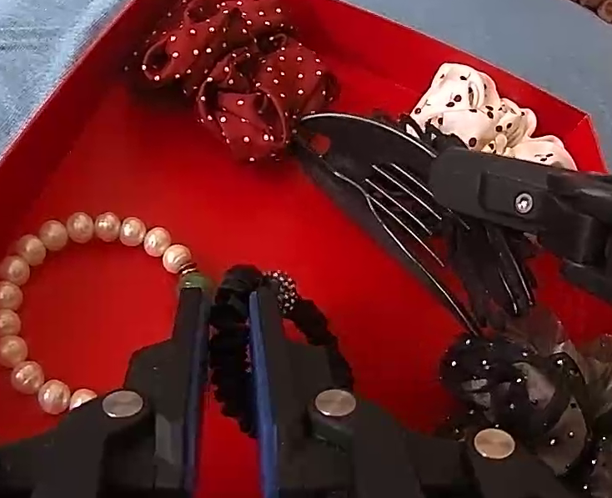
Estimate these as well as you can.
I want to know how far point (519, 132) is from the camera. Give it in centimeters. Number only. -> 21.9
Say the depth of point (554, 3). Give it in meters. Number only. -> 0.416
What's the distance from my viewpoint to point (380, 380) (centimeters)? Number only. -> 16.7
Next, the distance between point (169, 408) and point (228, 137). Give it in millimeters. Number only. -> 116
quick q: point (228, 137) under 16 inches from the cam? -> Yes
